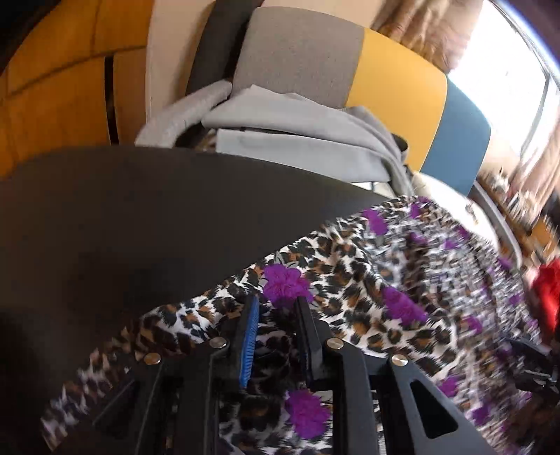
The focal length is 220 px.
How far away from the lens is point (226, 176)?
197 mm

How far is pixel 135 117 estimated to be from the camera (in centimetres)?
75.5

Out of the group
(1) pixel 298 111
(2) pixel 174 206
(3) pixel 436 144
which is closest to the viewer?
(2) pixel 174 206

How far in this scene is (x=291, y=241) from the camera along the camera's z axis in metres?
0.16

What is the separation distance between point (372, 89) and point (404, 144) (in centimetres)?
21.2

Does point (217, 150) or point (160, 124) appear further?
point (217, 150)

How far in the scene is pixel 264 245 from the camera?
0.15 meters

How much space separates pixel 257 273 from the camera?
140mm

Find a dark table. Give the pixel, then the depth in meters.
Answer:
(122,228), 0.135 meters

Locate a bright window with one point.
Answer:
(507, 70)

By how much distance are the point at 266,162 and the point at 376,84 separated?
61.5cm

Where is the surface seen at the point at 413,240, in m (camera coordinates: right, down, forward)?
(0.148, -0.002, 0.201)

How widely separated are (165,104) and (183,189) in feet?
3.36

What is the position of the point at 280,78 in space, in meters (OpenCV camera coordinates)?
(0.012, -0.515, 0.537)

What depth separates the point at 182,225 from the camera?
150mm

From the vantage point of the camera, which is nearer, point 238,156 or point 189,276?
point 189,276

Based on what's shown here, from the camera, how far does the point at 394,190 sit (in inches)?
20.21

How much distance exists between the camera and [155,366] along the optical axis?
2.62 inches

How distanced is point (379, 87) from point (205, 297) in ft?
2.53
